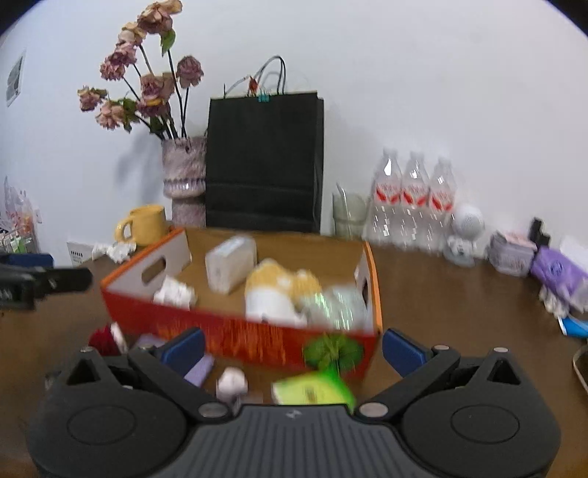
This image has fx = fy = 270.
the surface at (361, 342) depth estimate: 23.5 centimeters.
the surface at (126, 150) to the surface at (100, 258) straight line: 44.2 centimeters.
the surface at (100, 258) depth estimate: 50.4 centimeters.
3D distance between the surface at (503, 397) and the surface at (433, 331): 32.1 centimeters.
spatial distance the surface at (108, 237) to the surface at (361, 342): 105.4 centimeters.
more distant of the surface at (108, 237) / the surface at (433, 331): The surface at (108, 237).
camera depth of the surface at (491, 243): 54.8 centimeters.
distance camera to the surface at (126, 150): 72.2 centimeters.
